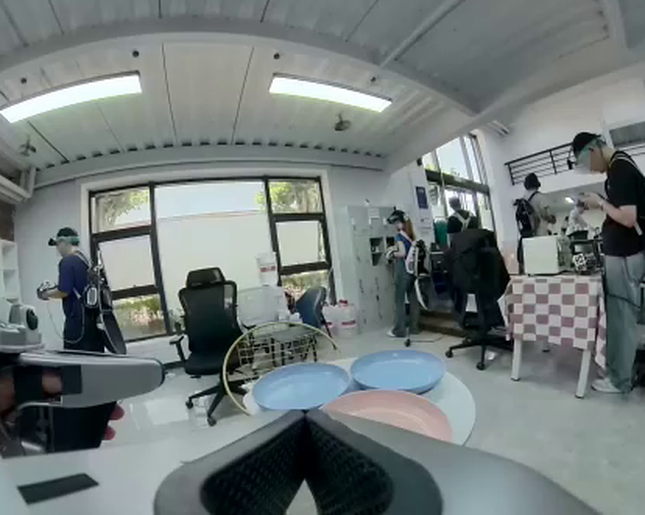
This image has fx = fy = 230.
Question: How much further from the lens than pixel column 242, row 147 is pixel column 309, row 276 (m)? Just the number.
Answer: 0.69

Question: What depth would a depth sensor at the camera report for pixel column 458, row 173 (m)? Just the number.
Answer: 5.40

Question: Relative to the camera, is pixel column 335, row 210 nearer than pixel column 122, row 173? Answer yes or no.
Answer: No.

